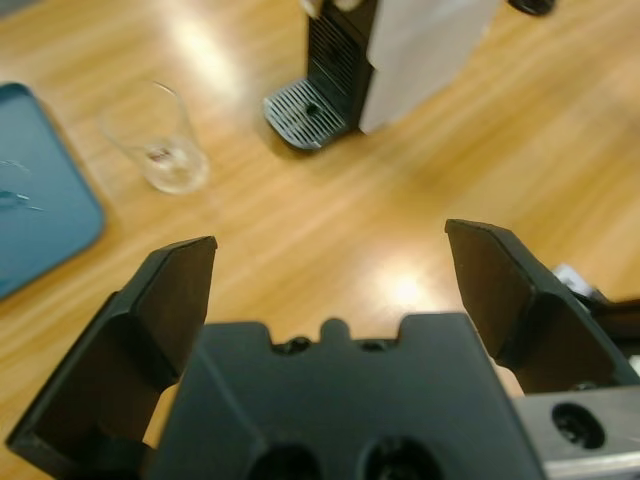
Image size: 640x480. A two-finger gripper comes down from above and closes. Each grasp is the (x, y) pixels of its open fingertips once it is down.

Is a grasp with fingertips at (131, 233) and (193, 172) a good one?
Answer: No

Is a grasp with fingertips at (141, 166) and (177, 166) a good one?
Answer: No

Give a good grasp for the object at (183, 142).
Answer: [[145, 180], [201, 126]]

